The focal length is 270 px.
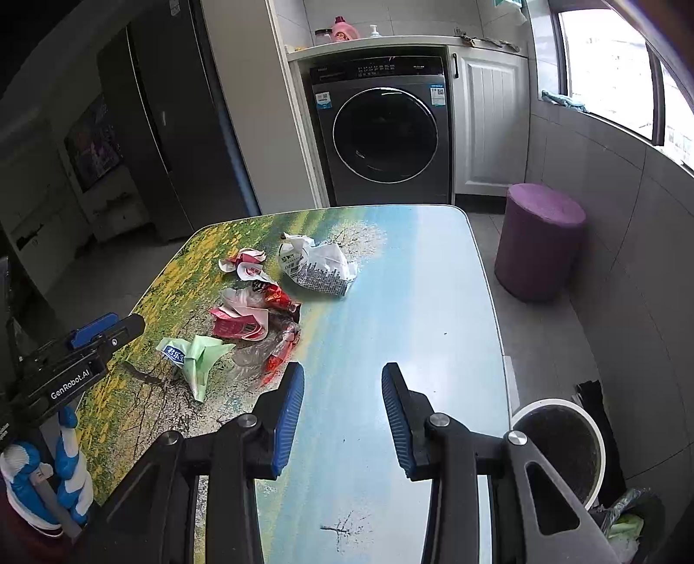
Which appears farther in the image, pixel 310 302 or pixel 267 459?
pixel 310 302

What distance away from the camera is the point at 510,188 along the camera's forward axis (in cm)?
73.2

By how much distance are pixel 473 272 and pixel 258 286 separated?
0.27 m

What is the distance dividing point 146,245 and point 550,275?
2.75 m

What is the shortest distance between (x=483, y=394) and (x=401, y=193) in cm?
121.5

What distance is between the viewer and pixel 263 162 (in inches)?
45.23

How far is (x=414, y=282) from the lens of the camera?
0.32 meters

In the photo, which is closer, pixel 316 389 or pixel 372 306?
pixel 316 389

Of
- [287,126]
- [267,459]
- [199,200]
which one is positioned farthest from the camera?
[199,200]

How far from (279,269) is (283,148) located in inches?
39.09

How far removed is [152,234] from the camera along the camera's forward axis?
200.2cm

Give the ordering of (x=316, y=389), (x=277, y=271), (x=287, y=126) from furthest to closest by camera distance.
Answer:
(x=287, y=126), (x=277, y=271), (x=316, y=389)

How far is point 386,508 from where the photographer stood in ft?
0.51

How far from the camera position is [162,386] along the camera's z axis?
26.6 centimetres

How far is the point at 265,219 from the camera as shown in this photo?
1.694ft

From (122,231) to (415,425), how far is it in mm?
3290

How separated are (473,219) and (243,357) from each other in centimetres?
134.1

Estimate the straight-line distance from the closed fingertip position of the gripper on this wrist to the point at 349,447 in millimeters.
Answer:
107

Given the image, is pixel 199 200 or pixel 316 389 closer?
pixel 316 389

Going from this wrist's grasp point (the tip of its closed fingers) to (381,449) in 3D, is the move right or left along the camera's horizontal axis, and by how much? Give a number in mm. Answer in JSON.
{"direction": "right", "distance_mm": 31}

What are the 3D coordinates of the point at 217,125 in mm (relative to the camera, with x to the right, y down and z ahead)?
(-629, -890, 1015)

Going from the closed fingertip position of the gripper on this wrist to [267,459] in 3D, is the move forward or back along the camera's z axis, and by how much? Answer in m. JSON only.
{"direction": "back", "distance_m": 0.067}

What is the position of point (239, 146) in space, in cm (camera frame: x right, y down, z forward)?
(-52.3, -78.6, 111.3)

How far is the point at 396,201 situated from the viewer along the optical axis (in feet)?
4.17

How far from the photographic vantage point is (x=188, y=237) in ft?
5.52

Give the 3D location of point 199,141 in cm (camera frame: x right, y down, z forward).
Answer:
(-77.0, -86.3, 109.1)

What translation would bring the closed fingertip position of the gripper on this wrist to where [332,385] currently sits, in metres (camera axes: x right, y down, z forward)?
(-0.011, 0.041, 0.111)
